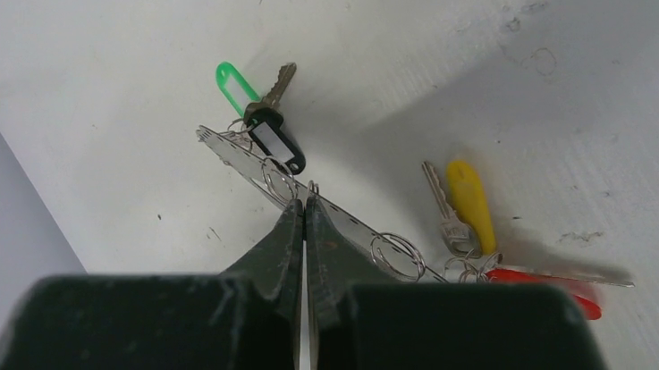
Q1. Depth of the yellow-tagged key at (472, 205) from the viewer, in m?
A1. approximately 0.182 meters

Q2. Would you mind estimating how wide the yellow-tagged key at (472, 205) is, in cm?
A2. approximately 1.5 centimeters

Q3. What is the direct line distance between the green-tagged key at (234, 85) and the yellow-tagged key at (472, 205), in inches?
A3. approximately 6.5 inches

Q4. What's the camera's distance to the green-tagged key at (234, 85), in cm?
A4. approximately 26.0 centimeters

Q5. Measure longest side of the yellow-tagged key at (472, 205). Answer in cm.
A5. approximately 4.9 centimeters

